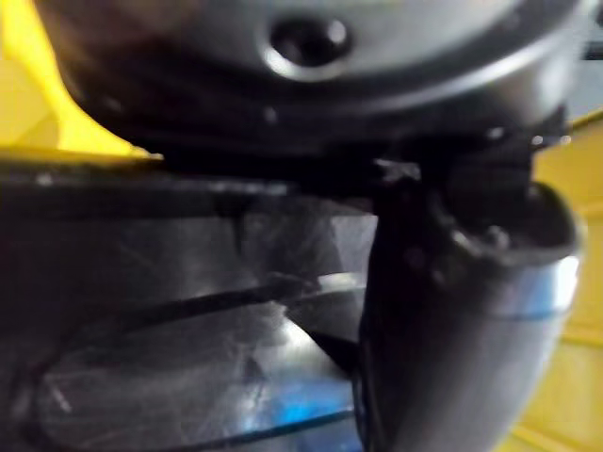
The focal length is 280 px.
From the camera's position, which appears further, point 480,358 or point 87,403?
point 87,403

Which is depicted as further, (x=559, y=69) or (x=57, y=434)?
(x=57, y=434)

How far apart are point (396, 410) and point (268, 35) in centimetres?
7.8

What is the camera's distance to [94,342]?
7.7cm

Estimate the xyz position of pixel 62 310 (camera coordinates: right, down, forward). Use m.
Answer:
(-0.063, 0.017, 0.069)

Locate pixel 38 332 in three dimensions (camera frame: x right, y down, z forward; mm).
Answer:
(-66, 22, 66)

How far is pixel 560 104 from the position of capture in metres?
0.046

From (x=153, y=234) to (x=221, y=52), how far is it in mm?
51

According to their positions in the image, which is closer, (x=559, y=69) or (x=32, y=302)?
(x=559, y=69)

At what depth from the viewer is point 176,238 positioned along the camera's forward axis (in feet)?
0.257

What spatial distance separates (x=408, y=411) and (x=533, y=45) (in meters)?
0.071

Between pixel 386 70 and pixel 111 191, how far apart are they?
6.0 centimetres

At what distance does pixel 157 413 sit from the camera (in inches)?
3.22

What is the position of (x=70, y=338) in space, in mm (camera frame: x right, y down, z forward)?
(-65, 26, 74)

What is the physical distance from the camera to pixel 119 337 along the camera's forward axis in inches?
3.11

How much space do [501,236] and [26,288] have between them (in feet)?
0.318

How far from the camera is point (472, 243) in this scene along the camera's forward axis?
0.046 m

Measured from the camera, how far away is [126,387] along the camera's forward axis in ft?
0.260

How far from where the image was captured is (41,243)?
0.061m

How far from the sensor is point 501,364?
0.051 metres
